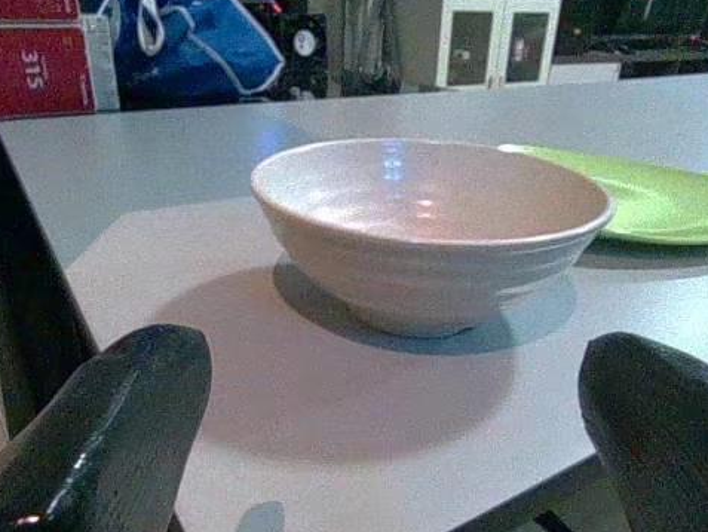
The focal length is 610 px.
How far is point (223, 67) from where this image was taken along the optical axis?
92.9 centimetres

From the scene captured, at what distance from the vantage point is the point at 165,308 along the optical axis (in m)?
0.305

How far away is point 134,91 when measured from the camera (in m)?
0.876

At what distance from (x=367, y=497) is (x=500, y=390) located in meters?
0.083

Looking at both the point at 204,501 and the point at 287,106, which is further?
the point at 287,106

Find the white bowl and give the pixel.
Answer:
(434, 229)

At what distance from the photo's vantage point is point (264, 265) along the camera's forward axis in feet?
1.154

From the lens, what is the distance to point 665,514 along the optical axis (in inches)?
3.01

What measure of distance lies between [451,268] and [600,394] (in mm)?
128

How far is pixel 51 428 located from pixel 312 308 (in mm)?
241

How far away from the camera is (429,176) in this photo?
0.349 meters

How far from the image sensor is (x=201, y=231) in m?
0.404

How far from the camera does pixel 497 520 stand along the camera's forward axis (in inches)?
7.61

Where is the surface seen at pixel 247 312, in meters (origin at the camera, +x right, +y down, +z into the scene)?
(-0.054, 0.024, 0.303)

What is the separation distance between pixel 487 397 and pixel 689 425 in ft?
0.571

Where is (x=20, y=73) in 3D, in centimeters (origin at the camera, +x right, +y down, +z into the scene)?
(-40.9, -23.5, 74.7)

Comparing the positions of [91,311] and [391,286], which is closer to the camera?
[391,286]

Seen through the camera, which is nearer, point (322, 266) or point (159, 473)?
point (159, 473)
